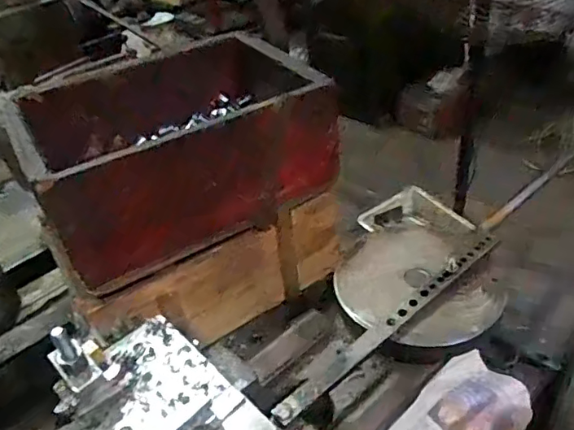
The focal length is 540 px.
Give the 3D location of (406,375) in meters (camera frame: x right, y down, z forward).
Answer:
(0.124, 0.166, 0.555)

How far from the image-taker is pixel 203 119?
80.8 centimetres

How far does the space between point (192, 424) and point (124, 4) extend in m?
1.21

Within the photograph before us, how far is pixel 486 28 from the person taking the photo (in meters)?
2.15

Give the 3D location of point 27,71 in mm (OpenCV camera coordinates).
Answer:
(-561, -311, 1178)

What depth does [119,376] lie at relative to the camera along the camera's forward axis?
485mm

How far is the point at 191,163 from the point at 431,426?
39.0 cm

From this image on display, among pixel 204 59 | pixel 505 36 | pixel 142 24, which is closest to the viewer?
pixel 204 59

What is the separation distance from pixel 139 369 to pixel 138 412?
42 mm

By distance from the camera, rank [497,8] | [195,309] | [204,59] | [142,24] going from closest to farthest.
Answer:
[195,309] → [204,59] → [142,24] → [497,8]

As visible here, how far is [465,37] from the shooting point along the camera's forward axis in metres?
2.18

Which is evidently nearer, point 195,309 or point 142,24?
point 195,309

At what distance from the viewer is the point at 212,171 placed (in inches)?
23.69

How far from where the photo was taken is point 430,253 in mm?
666

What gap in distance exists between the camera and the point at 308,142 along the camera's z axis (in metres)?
0.67

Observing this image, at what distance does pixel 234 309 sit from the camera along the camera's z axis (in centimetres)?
71.0

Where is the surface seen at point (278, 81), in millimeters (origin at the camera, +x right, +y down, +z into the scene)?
(-12, -198, 797)

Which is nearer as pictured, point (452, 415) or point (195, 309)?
point (452, 415)

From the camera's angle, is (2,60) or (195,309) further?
(2,60)

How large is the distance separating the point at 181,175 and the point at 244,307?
8.81 inches

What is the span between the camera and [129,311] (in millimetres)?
619

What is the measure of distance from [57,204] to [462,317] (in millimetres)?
436

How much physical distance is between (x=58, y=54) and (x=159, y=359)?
90.2cm
